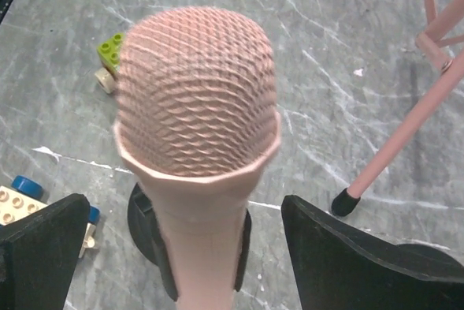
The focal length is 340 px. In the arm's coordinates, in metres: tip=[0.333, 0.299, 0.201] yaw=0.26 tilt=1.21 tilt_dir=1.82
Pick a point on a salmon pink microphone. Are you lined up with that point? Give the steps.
Salmon pink microphone: at (197, 123)
Spot straight below the gripper: (182, 203)
Gap right in the picture ~ 0.006 m
Gap up in the picture ~ 0.004 m
Picture right, in the arm's axes = (cos(yaw), sin(yaw)) = (cos(0.26), sin(0.26)) = (0.966, 0.257)
Picture up, in the arm's axes = (-sin(yaw), cos(yaw)) = (-0.257, 0.966)
Move = gap right * picture right + gap up * picture up = 0.006 * (0.966, 0.257) + 0.004 * (-0.257, 0.966) = (0.005, 0.005) m
New position = tip + move = (0.333, 0.299) + (0.005, 0.005) = (0.338, 0.304) m
Distance to move = sqrt(0.005**2 + 0.005**2) = 0.007 m
Lined up (within 0.02 m)? 0.007 < 0.02, so yes
